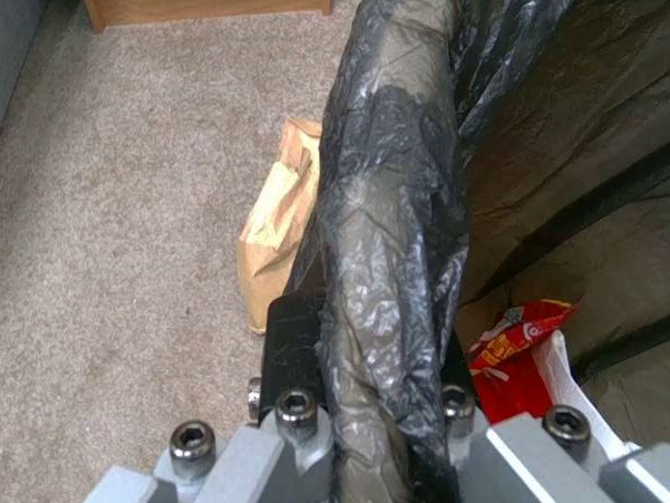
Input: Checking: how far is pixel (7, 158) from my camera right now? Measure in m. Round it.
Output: The camera sees pixel (7, 158) at a depth of 0.73 m.
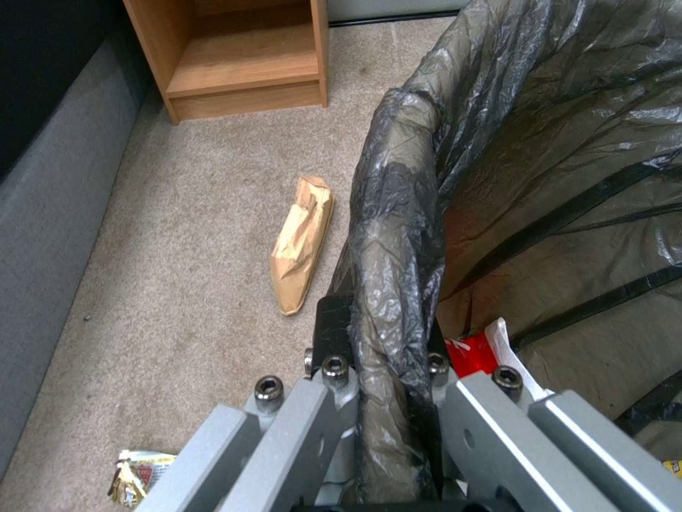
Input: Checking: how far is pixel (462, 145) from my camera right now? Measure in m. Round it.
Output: The camera sees pixel (462, 145) at a depth of 0.17 m.
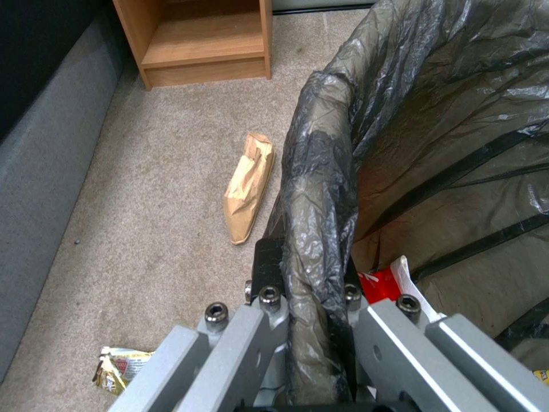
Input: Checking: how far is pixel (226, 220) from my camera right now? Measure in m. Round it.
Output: The camera sees pixel (226, 220) at a depth of 0.57 m.
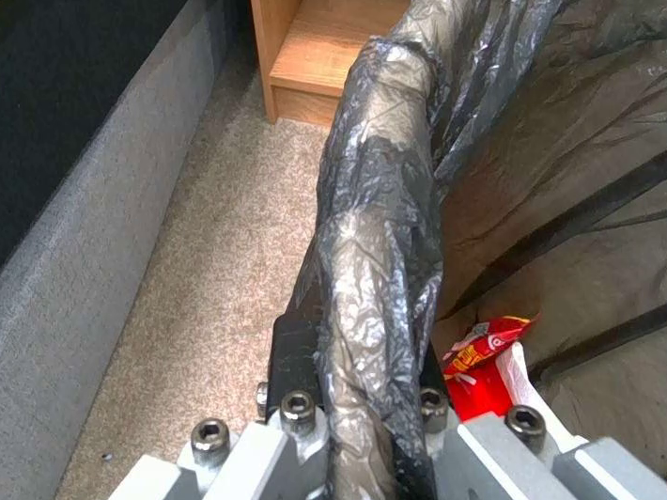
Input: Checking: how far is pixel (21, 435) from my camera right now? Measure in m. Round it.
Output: The camera sees pixel (21, 435) at a depth of 0.39 m.
